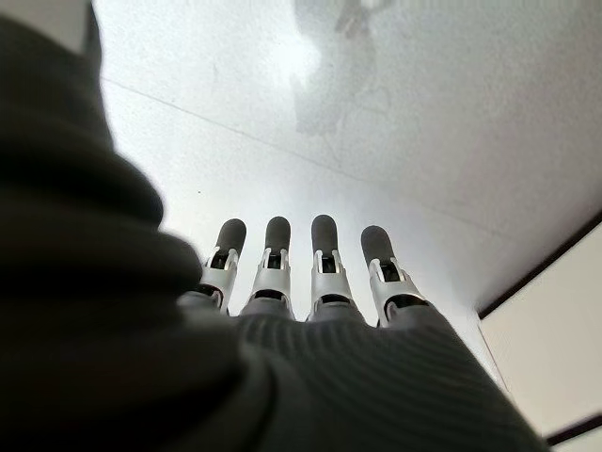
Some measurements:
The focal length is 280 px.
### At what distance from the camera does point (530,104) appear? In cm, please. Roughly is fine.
About 23 cm from the camera.

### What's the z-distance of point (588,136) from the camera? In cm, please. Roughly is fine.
The depth is 23 cm.

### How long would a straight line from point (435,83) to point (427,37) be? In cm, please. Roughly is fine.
Close to 4 cm.

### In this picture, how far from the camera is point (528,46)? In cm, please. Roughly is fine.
Approximately 21 cm.

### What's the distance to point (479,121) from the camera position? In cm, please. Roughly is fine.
Maybe 24 cm.

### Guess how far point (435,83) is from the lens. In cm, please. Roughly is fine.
It's about 23 cm away.

